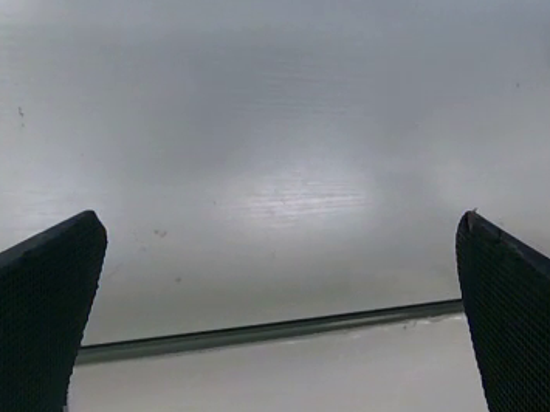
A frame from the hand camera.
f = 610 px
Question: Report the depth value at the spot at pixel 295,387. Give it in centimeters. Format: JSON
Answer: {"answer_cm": 51.5}

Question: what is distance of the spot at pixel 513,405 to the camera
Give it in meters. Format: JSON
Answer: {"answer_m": 0.109}

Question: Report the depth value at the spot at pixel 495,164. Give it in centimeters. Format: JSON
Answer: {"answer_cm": 50.7}

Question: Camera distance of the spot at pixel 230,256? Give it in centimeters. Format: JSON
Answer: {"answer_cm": 45.6}

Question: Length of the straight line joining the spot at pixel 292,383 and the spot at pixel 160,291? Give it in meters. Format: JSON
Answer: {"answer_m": 0.143}

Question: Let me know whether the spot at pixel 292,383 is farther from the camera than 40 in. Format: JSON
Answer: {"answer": false}

